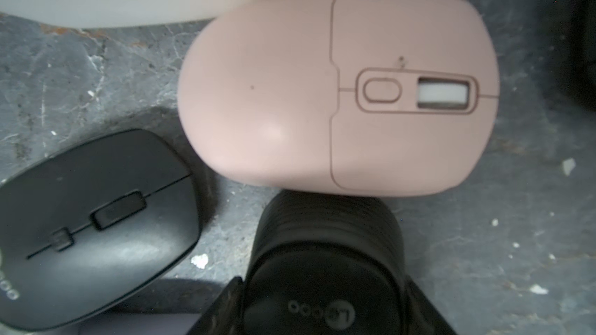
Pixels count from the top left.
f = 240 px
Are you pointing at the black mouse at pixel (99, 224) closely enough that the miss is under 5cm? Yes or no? No.
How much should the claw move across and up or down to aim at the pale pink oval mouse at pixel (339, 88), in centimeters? 0.3cm to the right, then 7.5cm up.
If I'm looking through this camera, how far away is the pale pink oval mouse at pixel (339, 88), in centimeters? About 5.9cm.
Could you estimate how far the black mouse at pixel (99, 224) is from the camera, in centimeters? About 8.3cm.
